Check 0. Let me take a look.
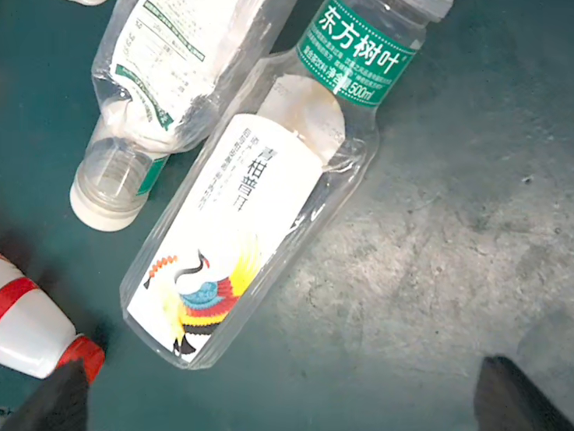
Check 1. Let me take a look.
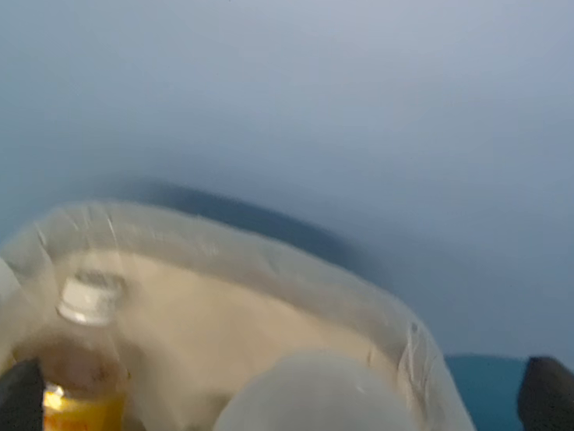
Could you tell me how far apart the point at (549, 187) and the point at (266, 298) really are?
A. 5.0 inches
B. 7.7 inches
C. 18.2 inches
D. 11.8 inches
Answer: B. 7.7 inches
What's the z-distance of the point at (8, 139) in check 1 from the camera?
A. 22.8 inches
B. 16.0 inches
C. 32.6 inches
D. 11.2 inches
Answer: B. 16.0 inches
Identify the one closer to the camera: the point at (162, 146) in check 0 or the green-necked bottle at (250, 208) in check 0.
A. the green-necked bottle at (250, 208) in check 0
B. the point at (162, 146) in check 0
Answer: A. the green-necked bottle at (250, 208) in check 0
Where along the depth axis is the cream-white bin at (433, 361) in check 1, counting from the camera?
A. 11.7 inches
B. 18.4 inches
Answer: A. 11.7 inches
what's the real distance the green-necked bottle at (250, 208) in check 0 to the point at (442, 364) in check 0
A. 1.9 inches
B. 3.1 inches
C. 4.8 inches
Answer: C. 4.8 inches
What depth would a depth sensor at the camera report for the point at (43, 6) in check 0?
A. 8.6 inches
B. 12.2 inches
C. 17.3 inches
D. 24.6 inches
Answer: B. 12.2 inches
